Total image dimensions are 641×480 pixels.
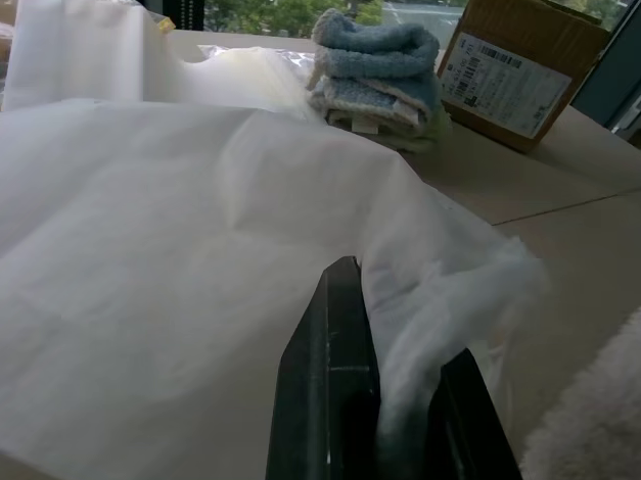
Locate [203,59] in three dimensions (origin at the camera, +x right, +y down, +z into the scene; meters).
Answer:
(-0.115, -0.178, 0.397)

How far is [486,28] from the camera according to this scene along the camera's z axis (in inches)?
15.82

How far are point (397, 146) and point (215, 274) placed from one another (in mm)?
310

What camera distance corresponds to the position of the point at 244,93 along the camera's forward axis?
0.37 m

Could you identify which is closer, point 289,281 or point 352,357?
point 352,357

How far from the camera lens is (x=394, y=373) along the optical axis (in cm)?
6.1

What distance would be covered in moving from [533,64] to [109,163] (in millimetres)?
417

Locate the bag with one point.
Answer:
(179, 262)

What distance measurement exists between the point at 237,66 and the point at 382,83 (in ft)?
0.50

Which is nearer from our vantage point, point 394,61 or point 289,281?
point 289,281

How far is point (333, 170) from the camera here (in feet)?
0.38

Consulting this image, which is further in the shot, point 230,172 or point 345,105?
point 345,105

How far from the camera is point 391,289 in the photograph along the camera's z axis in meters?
0.07

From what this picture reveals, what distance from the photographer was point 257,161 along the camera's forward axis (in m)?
0.12

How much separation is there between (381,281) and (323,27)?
13.27 inches

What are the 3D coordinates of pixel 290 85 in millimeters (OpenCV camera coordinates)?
(-29, -153, 397)

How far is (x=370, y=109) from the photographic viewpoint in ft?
1.12

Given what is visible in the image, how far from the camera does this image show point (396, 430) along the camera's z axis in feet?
0.19
